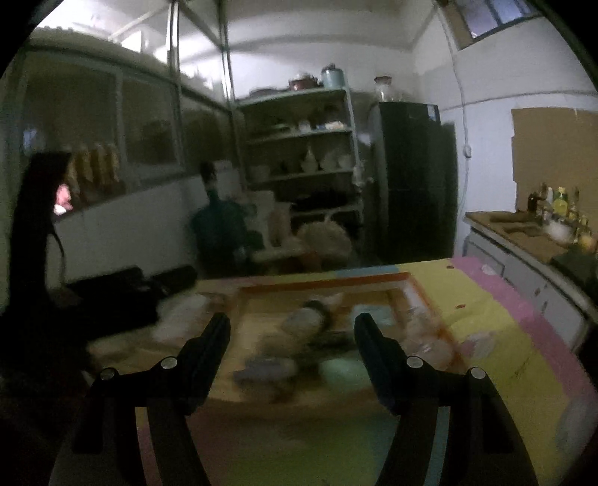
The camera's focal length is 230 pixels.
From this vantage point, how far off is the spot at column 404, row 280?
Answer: 0.36 m
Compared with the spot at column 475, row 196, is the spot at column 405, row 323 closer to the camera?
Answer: yes
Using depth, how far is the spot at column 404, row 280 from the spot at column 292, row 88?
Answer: 1.99 m
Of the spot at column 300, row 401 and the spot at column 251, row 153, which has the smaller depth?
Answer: the spot at column 300, row 401
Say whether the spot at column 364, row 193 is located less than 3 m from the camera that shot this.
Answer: yes
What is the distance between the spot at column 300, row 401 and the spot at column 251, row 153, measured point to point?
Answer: 2.16 m
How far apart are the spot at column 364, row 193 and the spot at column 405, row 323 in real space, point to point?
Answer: 1.91 m
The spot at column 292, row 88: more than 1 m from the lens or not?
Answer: yes
